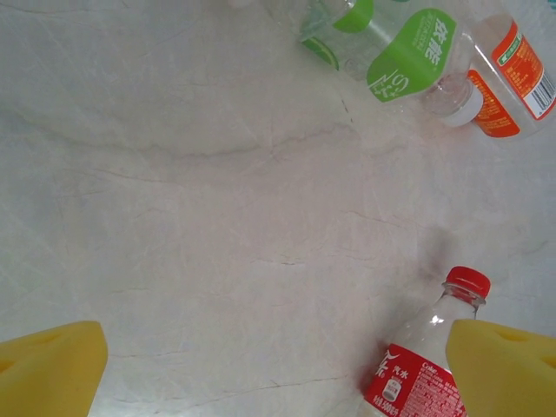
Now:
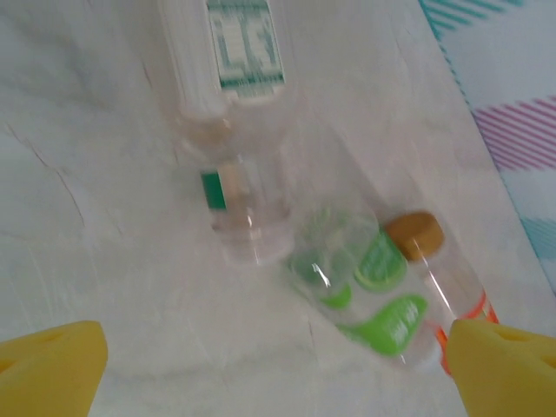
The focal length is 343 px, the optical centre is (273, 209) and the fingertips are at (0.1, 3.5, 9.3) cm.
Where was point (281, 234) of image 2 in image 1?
out of view
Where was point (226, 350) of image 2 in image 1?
[268, 128]
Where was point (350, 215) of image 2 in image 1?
out of view
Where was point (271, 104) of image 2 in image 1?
out of view
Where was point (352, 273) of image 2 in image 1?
out of view
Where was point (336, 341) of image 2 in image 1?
[374, 118]
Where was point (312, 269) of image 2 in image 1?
out of view
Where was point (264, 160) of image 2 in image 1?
out of view
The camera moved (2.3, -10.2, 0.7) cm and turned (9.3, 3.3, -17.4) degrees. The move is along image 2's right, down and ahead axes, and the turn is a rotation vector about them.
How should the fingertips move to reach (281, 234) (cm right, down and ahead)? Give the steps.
Same point in image 1: out of view, so can't triangulate
Depth: about 16.5 cm
Right of the camera = (x - centre x) * depth / focal length = (281 - 273) * 16.5 / 343 = 0.4 cm
Down from the camera = (y - centre y) * depth / focal length = (234 - 209) * 16.5 / 343 = 1.2 cm
Offset = (right, down, depth) - fingertips = (0.4, 1.2, 16.5) - (0.1, 3.5, 9.3) = (0.3, -2.3, 7.2) cm
Between the fingers? no
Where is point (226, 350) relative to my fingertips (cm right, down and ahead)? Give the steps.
Same point in image 1: (268, 128)
Lens distortion: small
Corrected for the turn = (268, 128) rotated by (-9.3, -3.3, 17.4) degrees = (264, 183)
Disparity in y = 183 - 350 = -167 px
Pixels from centre = 183 - 209 = -26 px
Depth = (focal length * move down - pixels from centre * move ahead) / disparity = (343 * (-10.2) - (-26) * 0.7) / (-167) = (-3498.6 - (-18.2)) / (-167) = -3480.4 / (-167) = 20.8 cm
Right of the camera = (x - centre x) * depth / focal length = (226 - 273) * 20.8 / 343 = -2.9 cm
Down from the camera = (y - centre y) * depth / focal length = (350 - 209) * 20.8 / 343 = 8.6 cm
Offset = (right, down, depth) - fingertips = (-2.9, 8.6, 20.8) - (0.1, 3.5, 9.3) = (-3.0, 5.1, 11.5) cm
Between the fingers? no
